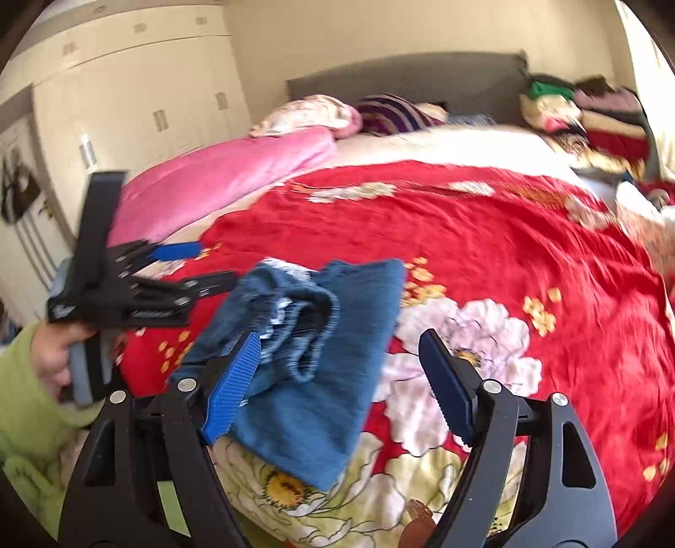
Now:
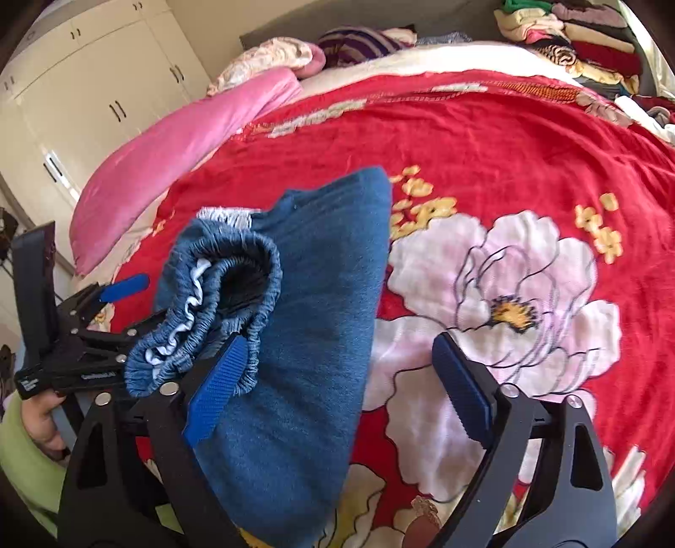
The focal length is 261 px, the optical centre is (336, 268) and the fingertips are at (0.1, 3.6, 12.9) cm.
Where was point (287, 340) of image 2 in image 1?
[332, 355]
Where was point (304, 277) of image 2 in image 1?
[345, 321]
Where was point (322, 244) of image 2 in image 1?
[359, 303]
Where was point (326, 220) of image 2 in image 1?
[362, 288]
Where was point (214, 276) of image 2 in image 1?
[291, 309]
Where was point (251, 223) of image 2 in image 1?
[310, 279]
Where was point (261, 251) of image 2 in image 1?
[325, 301]
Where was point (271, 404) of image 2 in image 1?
[316, 392]
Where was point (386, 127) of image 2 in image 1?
[407, 219]
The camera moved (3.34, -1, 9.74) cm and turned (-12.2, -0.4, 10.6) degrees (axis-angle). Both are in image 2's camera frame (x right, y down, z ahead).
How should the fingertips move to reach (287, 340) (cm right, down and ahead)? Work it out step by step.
In image 1: (332, 355)
Lens distortion: small
Without the rotation = (332, 355) rotated by (12.2, 0.4, -10.6) degrees = (344, 296)
Shift in x = 344 - 287 = 57 px
Pixels from centre = 344 - 336 = 8 px
Depth = (focal length × move right - pixels from centre × move ahead) / shift = (261 × 3.34 - 8 × 9.74) / 57 = (871.74 - 77.92) / 57 = 793.82 / 57 = 13.9 cm
Right of the camera ≈ -2.8 cm
Down from the camera ≈ 4.0 cm
From the fingertips = (right, down, depth) - fingertips = (-2.8, 4.0, 13.9) - (0.1, 3.6, 12.9) = (-2.9, 0.4, 1.0) cm
If I closed now, would that point be between the fingertips? maybe
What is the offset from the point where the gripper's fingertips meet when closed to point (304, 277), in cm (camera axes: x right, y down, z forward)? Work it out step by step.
In image 1: (345, 321)
Lens distortion: small
Without the rotation = (345, 321) rotated by (12.2, 0.4, -10.6) degrees = (351, 262)
Shift in x = 351 - 304 = 47 px
Pixels from centre = 351 - 336 = 15 px
Depth = (focal length × move right - pixels from centre × move ahead) / shift = (261 × 3.34 - 15 × 9.74) / 47 = (871.74 - 146.1) / 47 = 725.64 / 47 = 15.4 cm
Right of the camera = (x - centre x) × depth / focal length = (304 - 336) × 15.4 / 261 = -1.9 cm
Down from the camera = (y - centre y) × depth / focal length = (277 - 268) × 15.4 / 261 = 0.5 cm
From the fingertips = (right, down, depth) - fingertips = (-1.9, 0.5, 15.4) - (0.1, 3.6, 12.9) = (-2.0, -3.1, 2.5) cm
If I closed now, would that point be between the fingertips? no
